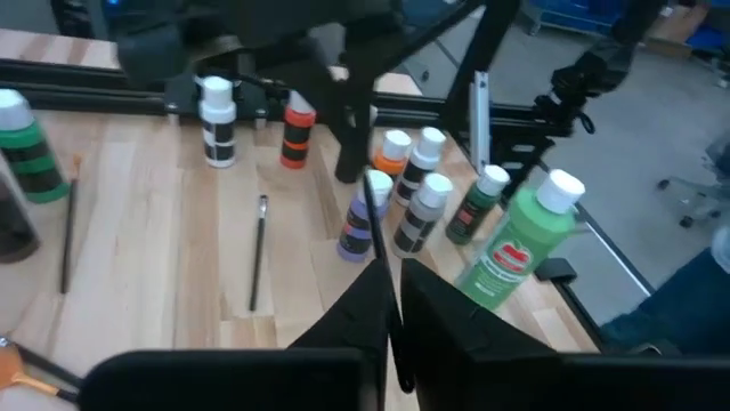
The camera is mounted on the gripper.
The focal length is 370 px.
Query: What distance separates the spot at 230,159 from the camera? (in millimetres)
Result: It's 432 millimetres away.
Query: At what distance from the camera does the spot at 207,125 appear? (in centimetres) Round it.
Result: I'd estimate 39 centimetres.
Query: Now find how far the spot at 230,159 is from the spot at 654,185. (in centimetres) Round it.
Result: I'd say 299 centimetres.
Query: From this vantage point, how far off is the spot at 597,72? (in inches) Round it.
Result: It's roughly 24 inches from the lens.
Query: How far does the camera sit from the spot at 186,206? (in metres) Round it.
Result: I'd say 0.38 metres.
